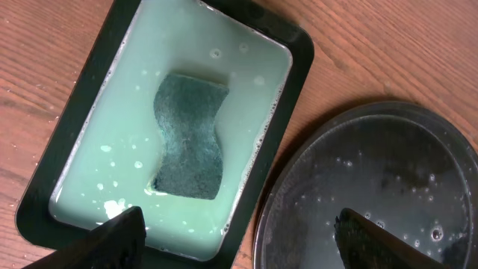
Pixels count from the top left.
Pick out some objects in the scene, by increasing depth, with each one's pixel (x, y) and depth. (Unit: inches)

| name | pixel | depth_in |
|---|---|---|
| black rectangular tray | [34, 223] | 8.2 |
| green sponge | [186, 107] | 8.9 |
| black round plate | [402, 167] | 12.9 |

